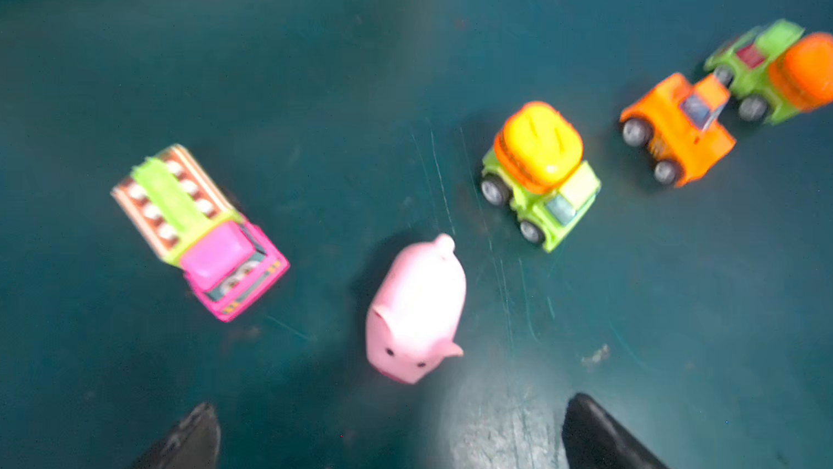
Ignoring sideways offset, the orange mixer at column 540, row 175 is ahead of the fingertips along the gripper's axis by 6.7 centimeters.
For the jaws to reach the lime ladder at column 170, row 193, they need to travel 6.7 centimeters left, 3.8 centimeters up and 4.6 centimeters forward.
Getting the TCP in line with the orange mixer at column 540, row 175 takes 5.9 centimeters right and 3.4 centimeters up.
